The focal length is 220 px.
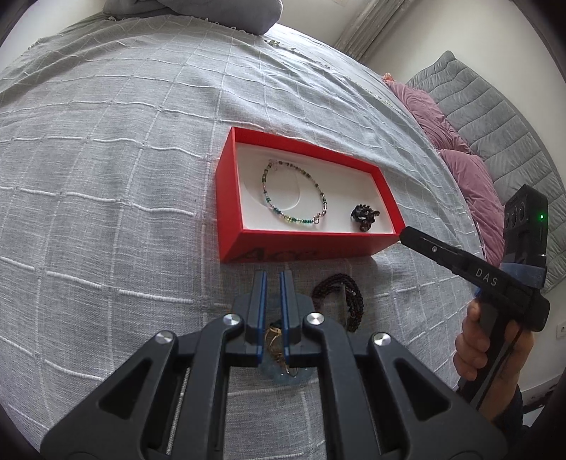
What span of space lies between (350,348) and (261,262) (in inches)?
4.74

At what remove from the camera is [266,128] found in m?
0.26

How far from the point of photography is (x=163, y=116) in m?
0.21

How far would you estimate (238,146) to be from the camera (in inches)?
6.58

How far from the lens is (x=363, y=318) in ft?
0.63

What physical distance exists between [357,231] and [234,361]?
159 millimetres

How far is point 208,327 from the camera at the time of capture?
7.1 centimetres

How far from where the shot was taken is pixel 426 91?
1075 millimetres

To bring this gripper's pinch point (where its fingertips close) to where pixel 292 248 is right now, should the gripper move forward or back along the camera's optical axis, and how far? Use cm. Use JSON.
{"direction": "forward", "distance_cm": 2.5}

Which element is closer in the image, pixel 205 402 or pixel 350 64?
pixel 205 402

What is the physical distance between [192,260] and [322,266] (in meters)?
0.12

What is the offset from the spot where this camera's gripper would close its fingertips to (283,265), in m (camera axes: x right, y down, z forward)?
(0.009, 0.001, 0.053)

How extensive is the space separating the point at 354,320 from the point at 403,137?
2.107 ft

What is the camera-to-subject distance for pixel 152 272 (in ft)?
0.45

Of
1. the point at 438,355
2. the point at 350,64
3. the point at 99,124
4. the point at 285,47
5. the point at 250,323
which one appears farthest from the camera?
the point at 350,64

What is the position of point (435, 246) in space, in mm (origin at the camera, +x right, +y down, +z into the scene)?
(138, 20, 147)

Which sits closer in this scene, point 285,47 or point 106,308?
point 106,308

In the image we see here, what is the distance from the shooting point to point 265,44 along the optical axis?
1.575 feet

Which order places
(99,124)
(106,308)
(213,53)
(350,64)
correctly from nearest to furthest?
(106,308), (99,124), (213,53), (350,64)

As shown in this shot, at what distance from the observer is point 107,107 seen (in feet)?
0.57

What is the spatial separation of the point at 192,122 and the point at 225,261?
0.545 feet

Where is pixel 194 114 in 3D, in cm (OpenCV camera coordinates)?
(-9.6, -13.0, 22.7)

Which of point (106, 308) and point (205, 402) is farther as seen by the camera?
point (106, 308)

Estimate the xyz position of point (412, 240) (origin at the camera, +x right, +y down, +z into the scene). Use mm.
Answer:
(126, 16, 169)

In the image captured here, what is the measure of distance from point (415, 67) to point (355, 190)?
214.2 centimetres

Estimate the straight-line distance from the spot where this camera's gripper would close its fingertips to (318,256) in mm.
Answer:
71

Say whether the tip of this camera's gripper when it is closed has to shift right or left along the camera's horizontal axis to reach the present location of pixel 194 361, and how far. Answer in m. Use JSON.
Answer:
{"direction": "left", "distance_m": 0.024}
